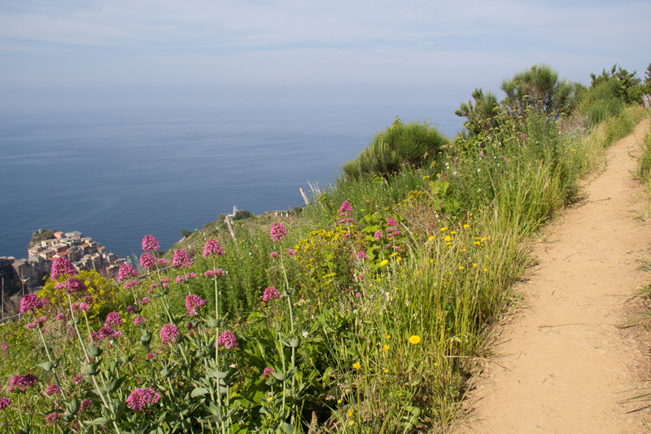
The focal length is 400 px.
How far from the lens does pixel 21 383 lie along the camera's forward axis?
6.82ft

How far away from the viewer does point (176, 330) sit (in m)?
2.13

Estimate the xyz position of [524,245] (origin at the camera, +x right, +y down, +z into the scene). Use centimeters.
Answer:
(221, 32, 440)

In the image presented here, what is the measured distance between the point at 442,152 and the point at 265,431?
925 centimetres

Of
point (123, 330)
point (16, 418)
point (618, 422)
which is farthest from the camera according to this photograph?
point (123, 330)

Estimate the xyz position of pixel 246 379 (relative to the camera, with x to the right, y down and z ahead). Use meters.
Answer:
(-0.52, 1.07, 2.61)

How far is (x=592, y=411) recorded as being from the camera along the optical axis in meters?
2.31

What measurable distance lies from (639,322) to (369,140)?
9.16 m

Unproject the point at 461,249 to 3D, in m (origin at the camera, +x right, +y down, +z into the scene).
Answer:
(1.27, 0.30, 3.70)

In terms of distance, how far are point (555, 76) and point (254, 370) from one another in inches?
592

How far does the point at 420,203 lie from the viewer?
20.1 feet

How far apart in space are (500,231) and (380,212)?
9.18ft

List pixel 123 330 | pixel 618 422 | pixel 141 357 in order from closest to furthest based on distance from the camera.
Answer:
1. pixel 618 422
2. pixel 141 357
3. pixel 123 330

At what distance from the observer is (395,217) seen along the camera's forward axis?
5.37 metres

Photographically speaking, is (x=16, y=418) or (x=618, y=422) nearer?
(x=618, y=422)

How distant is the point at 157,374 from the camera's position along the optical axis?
102 inches

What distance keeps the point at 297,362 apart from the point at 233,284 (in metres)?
2.93

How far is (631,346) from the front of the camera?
2709mm

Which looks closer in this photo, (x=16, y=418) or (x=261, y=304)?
(x=16, y=418)

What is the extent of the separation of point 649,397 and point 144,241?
10.2ft

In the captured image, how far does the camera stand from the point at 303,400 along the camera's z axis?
2521mm

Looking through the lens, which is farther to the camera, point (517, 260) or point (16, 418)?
point (517, 260)

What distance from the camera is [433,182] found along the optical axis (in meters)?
6.14
